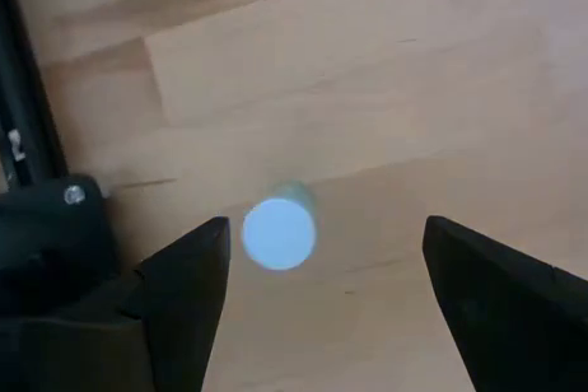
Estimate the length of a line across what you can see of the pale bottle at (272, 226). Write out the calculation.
Physical size ≈ 2.7 cm
Endpoints: (242, 226), (316, 226)
Size in the image = 316 - 242 = 74 px
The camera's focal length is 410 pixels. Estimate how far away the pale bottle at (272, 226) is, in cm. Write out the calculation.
Depth = focal length · physical size / size in the image = 410 · 2.7 / 74 = 15.0 cm
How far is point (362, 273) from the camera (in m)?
0.210
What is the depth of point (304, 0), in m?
0.201
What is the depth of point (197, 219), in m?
0.215
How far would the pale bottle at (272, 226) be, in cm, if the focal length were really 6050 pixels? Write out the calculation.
Depth = focal length · physical size / size in the image = 6050 · 2.7 / 74 = 220.7 cm
